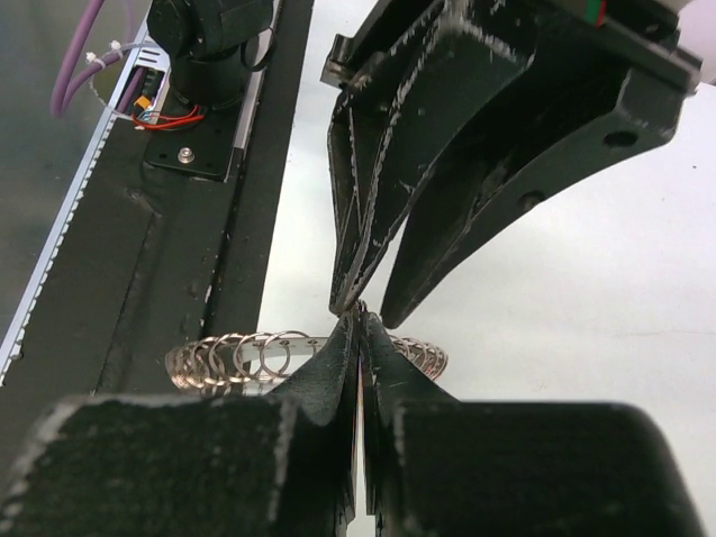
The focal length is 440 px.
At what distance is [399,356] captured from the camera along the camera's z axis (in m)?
0.103

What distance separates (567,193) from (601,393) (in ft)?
0.739

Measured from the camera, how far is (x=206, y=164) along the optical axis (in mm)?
401

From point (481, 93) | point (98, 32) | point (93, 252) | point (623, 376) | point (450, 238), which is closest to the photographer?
point (481, 93)

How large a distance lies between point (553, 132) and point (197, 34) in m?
0.311

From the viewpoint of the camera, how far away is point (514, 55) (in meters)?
0.099

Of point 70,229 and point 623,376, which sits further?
point 623,376

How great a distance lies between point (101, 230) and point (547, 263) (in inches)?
16.40

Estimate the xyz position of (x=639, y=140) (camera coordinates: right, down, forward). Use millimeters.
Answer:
(71, -32, 110)

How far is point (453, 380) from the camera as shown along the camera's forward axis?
37.3 cm

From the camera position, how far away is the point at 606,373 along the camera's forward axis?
0.409m

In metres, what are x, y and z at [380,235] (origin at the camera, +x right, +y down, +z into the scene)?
(0.007, -0.011, 0.142)

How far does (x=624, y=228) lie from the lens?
19.47 inches

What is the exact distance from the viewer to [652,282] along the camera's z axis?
1.542 ft

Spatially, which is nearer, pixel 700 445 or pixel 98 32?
pixel 700 445

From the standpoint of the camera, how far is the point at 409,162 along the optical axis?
5.03 inches

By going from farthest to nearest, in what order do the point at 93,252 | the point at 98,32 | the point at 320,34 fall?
the point at 320,34 > the point at 98,32 > the point at 93,252

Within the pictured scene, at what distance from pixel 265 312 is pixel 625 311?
36.1 centimetres

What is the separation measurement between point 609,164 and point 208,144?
36.9cm

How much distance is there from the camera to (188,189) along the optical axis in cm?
39.1

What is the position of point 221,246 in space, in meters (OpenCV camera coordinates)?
(-0.117, -0.019, 0.378)

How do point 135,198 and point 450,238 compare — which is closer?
point 450,238

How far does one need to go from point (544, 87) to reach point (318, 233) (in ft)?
0.995
